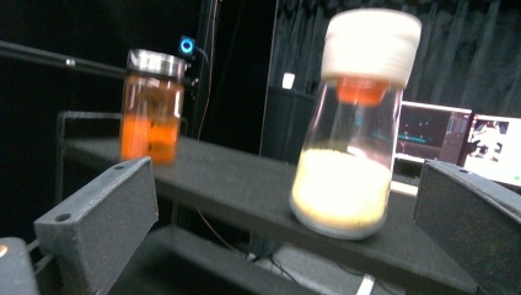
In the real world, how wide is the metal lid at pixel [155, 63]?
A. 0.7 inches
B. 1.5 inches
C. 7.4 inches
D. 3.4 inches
A.
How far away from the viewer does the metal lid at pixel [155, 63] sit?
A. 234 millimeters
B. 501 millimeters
A.
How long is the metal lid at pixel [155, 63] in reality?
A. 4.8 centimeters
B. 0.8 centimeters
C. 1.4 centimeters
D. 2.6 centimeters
A.
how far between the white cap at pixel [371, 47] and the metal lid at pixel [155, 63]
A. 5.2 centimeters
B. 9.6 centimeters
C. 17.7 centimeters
C.
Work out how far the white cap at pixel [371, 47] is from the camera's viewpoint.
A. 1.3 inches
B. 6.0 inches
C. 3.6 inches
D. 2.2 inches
B.
